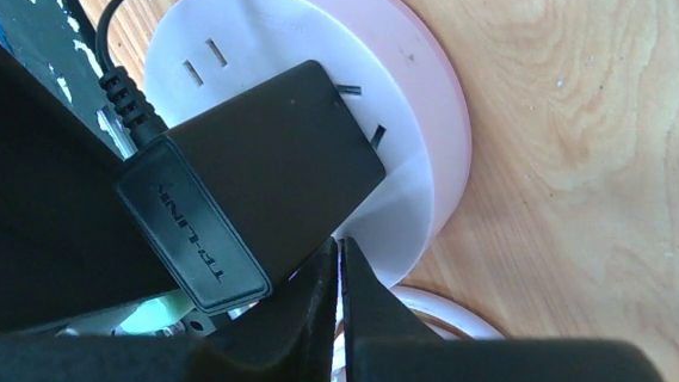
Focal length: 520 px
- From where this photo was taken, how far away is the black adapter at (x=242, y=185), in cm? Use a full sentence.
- Measured from the camera, the black adapter at (x=242, y=185) is 9.7 cm away.
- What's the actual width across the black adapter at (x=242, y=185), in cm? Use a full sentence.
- In reality, the black adapter at (x=242, y=185) is 3.4 cm wide.
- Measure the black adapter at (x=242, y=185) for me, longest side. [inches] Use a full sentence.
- The estimated length of the black adapter at (x=242, y=185) is 2.1 in.
